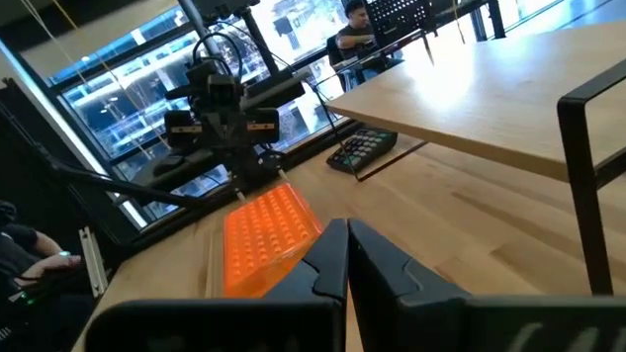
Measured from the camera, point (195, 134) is 55.1 centimetres away.
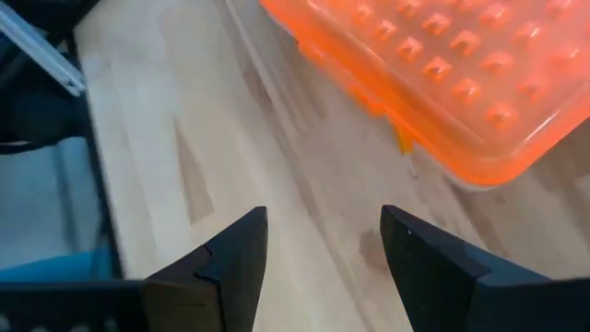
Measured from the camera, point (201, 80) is 30.1 centimetres away.
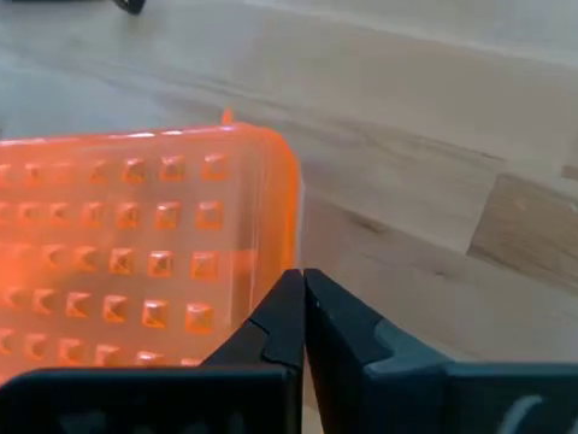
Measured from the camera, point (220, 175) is 13.2 centimetres away.
